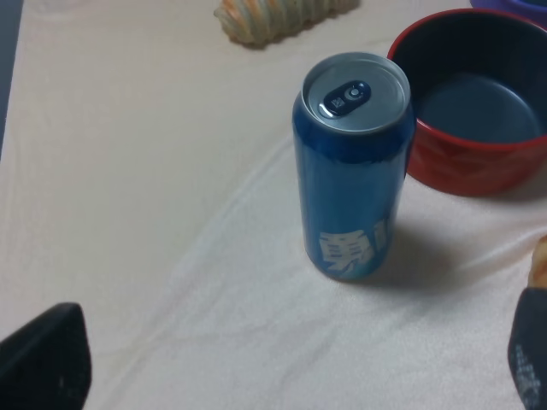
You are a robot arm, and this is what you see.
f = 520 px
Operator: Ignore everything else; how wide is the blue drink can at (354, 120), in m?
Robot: 0.060 meters
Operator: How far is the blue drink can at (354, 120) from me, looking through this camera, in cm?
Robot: 25.5 centimeters
